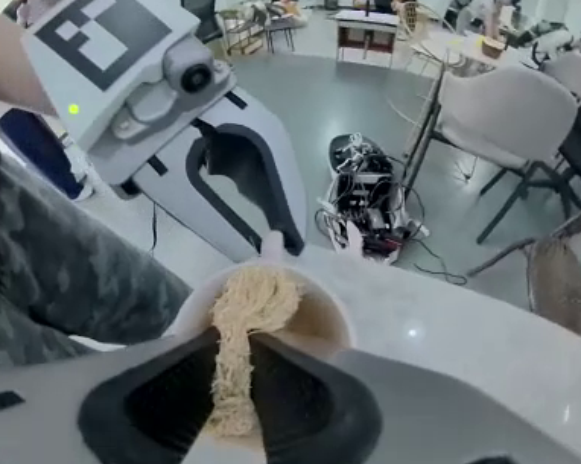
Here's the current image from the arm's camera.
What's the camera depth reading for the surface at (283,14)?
2899 mm.
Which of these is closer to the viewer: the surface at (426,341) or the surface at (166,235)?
The surface at (426,341).
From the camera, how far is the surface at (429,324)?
178 mm.
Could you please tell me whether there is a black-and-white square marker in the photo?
Yes, there is.
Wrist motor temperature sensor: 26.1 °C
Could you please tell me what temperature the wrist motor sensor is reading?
The wrist motor temperature sensor reads 26.1 °C.
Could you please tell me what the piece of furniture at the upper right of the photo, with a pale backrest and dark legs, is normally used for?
It is a chair, which is normally used for sitting on.
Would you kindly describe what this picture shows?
A gripper holds a tan, fibrous bundle over a round white container on a pale table, with a second gripper-like device nearby and a room with furniture and a pile of cables in the background.
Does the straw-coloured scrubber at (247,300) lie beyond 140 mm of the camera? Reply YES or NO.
NO.
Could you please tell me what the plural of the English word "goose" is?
Geese.
